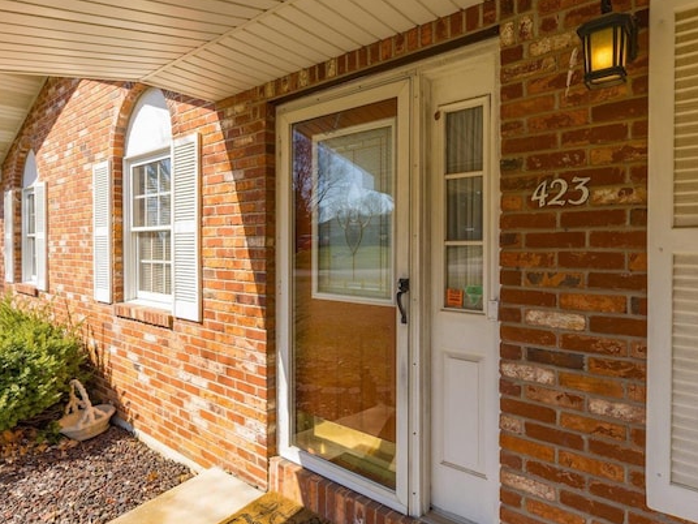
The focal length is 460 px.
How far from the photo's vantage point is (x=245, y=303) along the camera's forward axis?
10.5 ft

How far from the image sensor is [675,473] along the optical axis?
5.05 ft

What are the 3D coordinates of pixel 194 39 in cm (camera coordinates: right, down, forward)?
(-77, -112, 235)

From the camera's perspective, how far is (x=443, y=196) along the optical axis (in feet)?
7.64

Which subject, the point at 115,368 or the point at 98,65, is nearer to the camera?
the point at 98,65

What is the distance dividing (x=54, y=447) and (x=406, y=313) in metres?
3.80

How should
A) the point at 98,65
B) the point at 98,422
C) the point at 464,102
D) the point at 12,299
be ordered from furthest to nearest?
the point at 12,299
the point at 98,422
the point at 98,65
the point at 464,102

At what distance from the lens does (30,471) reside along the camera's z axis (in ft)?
12.7

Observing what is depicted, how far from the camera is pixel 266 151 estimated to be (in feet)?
10.0

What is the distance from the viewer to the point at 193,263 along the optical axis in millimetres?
3588

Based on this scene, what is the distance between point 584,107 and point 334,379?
2033 millimetres

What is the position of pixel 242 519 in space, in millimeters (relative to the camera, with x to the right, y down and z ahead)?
(-632, 1541, 2799)

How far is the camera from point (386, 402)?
2.59 meters

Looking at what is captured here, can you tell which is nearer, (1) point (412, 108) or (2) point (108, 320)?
(1) point (412, 108)

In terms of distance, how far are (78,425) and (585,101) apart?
4829 millimetres

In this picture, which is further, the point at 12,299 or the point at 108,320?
the point at 12,299

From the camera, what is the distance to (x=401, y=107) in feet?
7.96

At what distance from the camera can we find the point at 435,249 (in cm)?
237

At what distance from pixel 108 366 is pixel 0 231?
15.8ft

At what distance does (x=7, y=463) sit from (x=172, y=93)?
3394 mm

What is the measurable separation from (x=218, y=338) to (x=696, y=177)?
9.78ft

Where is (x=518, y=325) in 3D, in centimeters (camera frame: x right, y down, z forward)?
(72, 27, 192)

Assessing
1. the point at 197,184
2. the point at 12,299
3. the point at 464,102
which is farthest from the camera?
the point at 12,299
